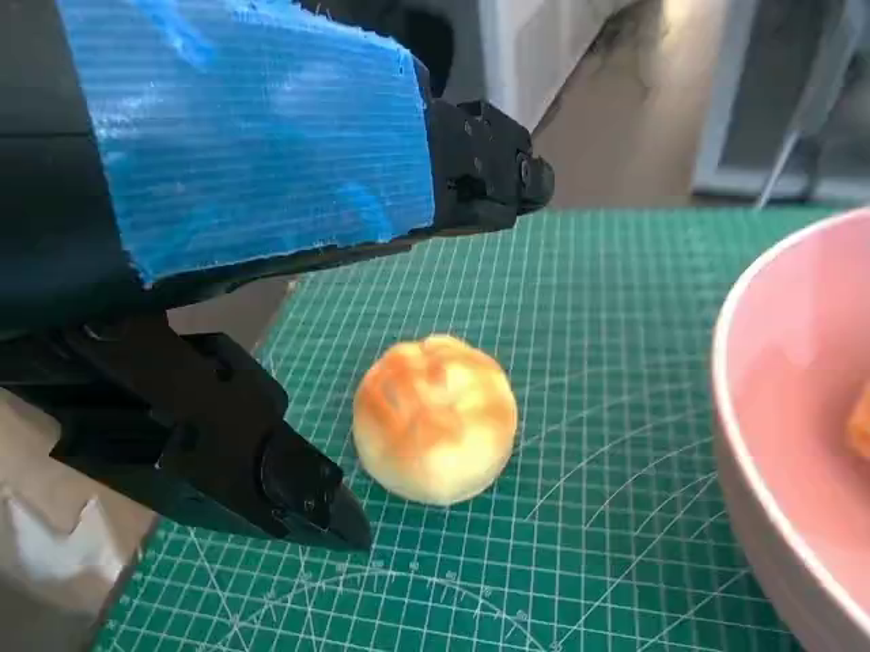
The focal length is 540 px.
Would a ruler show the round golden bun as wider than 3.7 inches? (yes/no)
No

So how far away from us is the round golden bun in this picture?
I'd estimate 8.6 inches.

